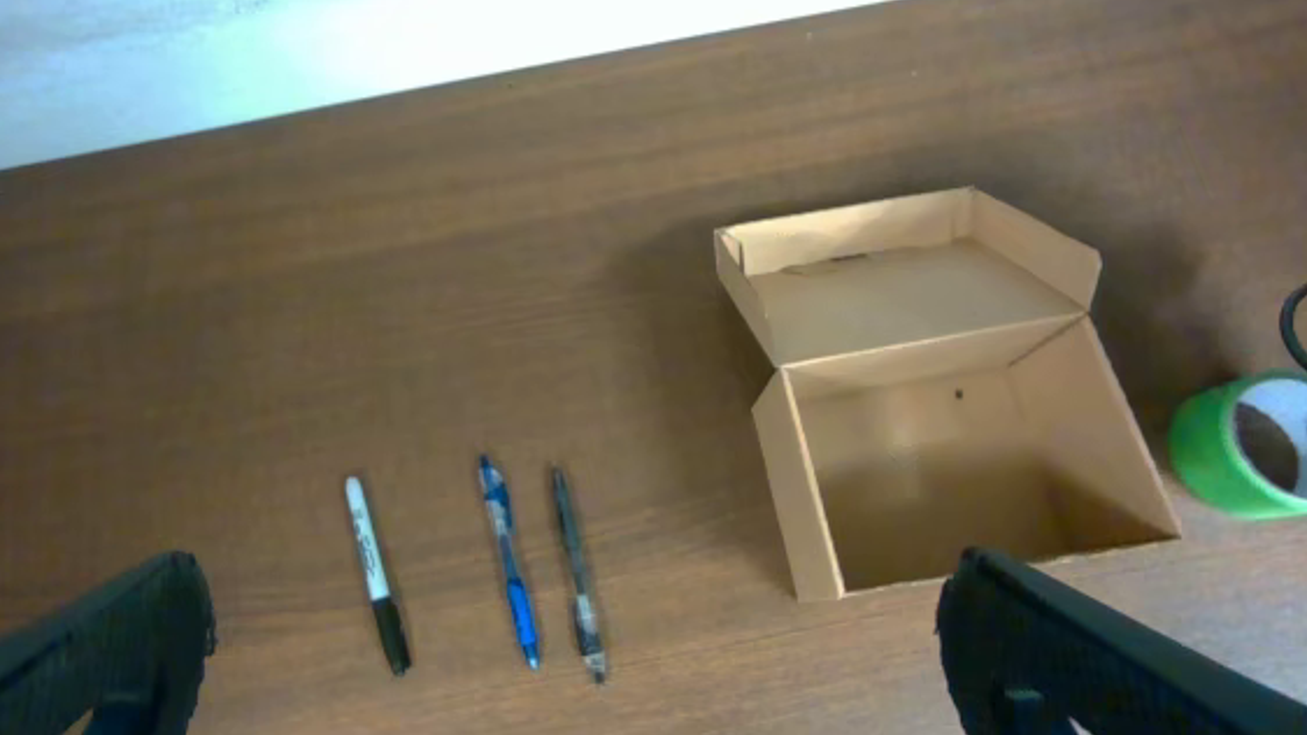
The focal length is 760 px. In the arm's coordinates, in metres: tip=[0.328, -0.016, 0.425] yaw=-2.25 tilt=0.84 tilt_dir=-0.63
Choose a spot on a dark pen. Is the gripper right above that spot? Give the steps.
Dark pen: at (582, 612)
Spot straight below the gripper: (623, 616)
Offset right in the image ~ -0.027 m
Offset up in the image ~ 0.001 m
Image right, in the arm's axes = (cos(yaw), sin(yaw)) = (cos(-2.25), sin(-2.25)) = (-0.628, -0.778)
Image up, in the arm's axes = (-sin(yaw), cos(yaw)) = (0.778, -0.628)
Move = offset right * image right + offset up * image up = -0.027 * (-0.628, -0.778) + 0.001 * (0.778, -0.628) = (0.018, 0.020) m
Target = tip + move = (0.328, -0.016) + (0.018, 0.020) = (0.346, 0.004) m
Length of the move = sqrt(0.018**2 + 0.020**2) = 0.027 m
Lined up (within 0.02 m)? 0.027 >= 0.02, so no
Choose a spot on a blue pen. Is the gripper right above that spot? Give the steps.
Blue pen: at (496, 494)
Spot straight below the gripper: (623, 616)
Offset right in the image ~ -0.088 m
Offset up in the image ~ 0.079 m
Image right, in the arm's axes = (cos(yaw), sin(yaw)) = (cos(-2.25), sin(-2.25)) = (-0.628, -0.778)
Image up, in the arm's axes = (-sin(yaw), cos(yaw)) = (0.778, -0.628)
Move = offset right * image right + offset up * image up = -0.088 * (-0.628, -0.778) + 0.079 * (0.778, -0.628) = (0.117, 0.019) m
Target = tip + move = (0.328, -0.016) + (0.117, 0.019) = (0.445, 0.003) m
Length of the move = sqrt(0.117**2 + 0.019**2) = 0.119 m
Lined up (within 0.02 m)? 0.119 >= 0.02, so no
